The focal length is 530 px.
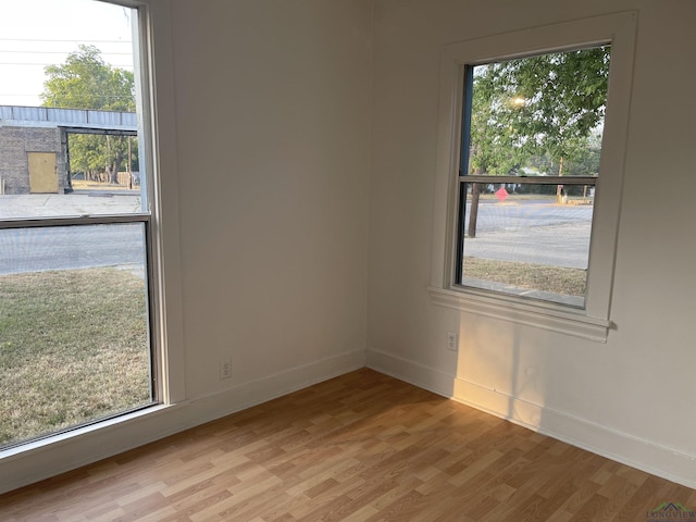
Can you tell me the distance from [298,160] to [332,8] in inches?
38.9

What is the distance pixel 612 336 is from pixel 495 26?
179cm

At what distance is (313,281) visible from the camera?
350 centimetres

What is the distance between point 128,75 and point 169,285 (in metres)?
1.05

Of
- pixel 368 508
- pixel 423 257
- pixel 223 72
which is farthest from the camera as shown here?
pixel 423 257

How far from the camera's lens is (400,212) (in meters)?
3.56

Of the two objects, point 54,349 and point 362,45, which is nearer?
point 54,349

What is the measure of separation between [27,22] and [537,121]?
8.19ft

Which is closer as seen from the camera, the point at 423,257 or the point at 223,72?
the point at 223,72

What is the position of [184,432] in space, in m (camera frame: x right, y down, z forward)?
(-0.90, 0.94, 2.89)

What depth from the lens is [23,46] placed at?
225cm

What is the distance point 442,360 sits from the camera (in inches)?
136

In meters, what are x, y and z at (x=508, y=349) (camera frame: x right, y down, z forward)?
(0.94, 0.52, 3.09)

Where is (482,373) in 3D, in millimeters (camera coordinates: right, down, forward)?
(824, 691, 3238)

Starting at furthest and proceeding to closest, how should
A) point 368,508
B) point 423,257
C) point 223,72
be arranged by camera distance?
point 423,257 > point 223,72 > point 368,508

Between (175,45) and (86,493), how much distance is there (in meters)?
2.14

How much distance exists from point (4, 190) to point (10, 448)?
1150 millimetres

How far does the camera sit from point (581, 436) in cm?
282

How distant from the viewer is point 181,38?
8.64 feet

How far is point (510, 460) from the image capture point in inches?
105

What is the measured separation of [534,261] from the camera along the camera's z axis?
9.84ft

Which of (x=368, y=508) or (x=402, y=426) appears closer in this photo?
(x=368, y=508)

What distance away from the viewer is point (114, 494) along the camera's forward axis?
2322 millimetres
